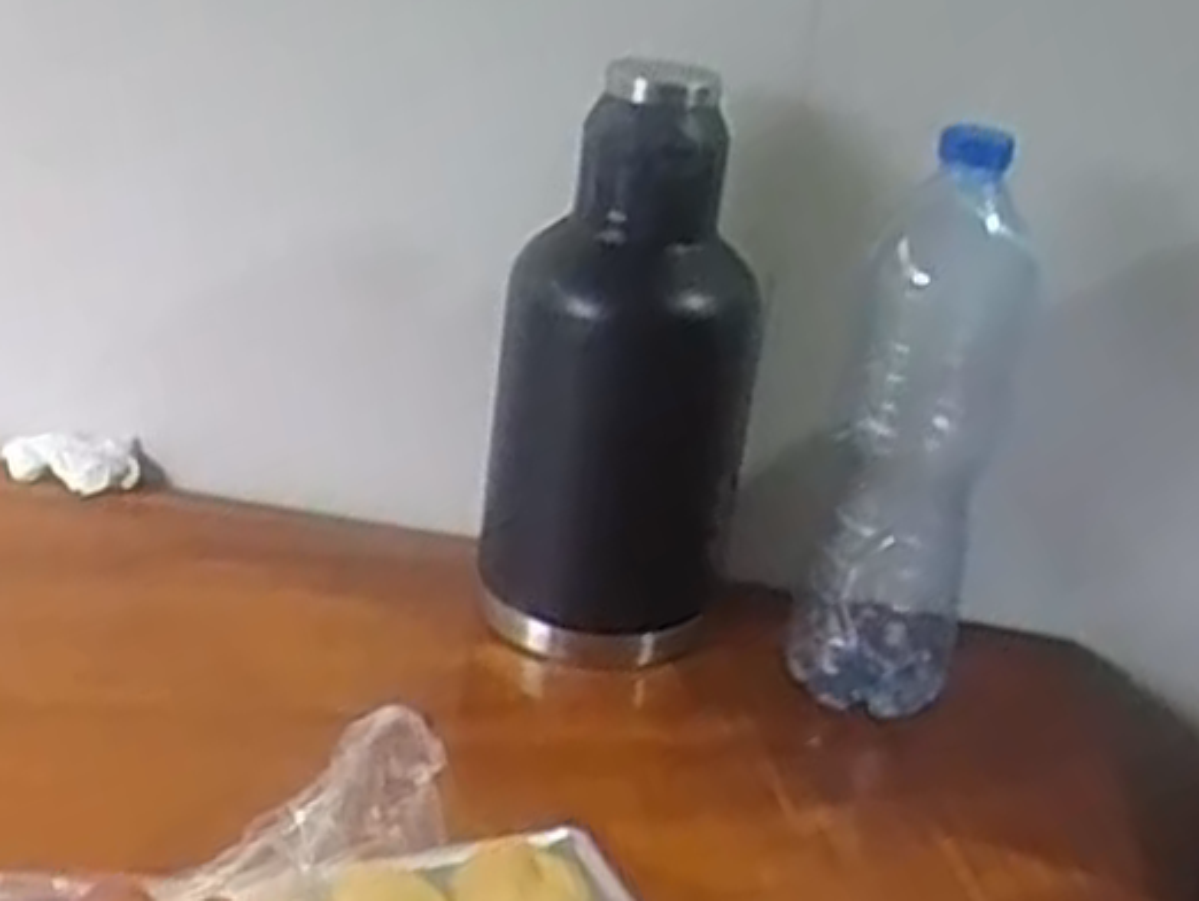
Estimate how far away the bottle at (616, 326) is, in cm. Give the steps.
Opposite edges: (665, 59), (593, 664)
True span ≈ 29.6 cm
Apparent span = √((665 - 593)² + (664 - 59)²) = 609 px
Focal length ≈ 1710 px
Depth = focal length × true span / apparent span = 1710 × 29.6 / 609 = 83.1 cm
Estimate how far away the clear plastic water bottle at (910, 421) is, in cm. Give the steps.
Opposite edges: (990, 127), (858, 708)
True span ≈ 28.5 cm
Apparent span = √((990 - 858)² + (708 - 127)²) = 596 px
Depth = focal length × true span / apparent span = 1710 × 28.5 / 596 = 81.8 cm
